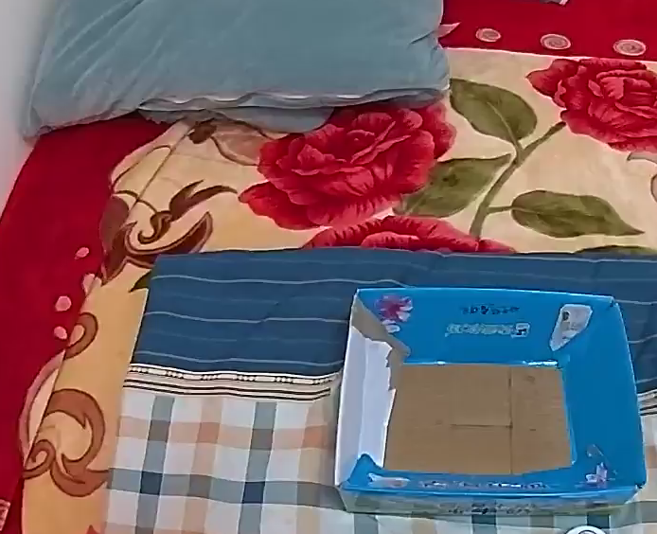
Hey, which is nearer the camera, pixel (157, 140) or pixel (35, 279)?
Pixel (35, 279).
what is distance of pixel (95, 222) to the camera
Use centimetres. A rough figure will do.
~101 cm.
So how far away from us is pixel (599, 119) in this picture? Use centimetres. A rough figure will do.
~100 cm.
Report the point-to-point distance between pixel (157, 140) and pixel (346, 21). Use centimetres. A rough figure will do.
~44 cm.
What depth would a depth sensor at the camera report for pixel (346, 21)? Use centimetres. A rough figure will do.
~98 cm.
What depth would a depth sensor at the camera report for pixel (361, 17)? Use centimetres. A rough figure will do.
~98 cm.
Camera distance of pixel (201, 237)? Use centimetres. A rough figure will do.
~96 cm.
How far is pixel (599, 119) located from pixel (35, 279)? Use centimetres. A rough figure will do.
~108 cm.
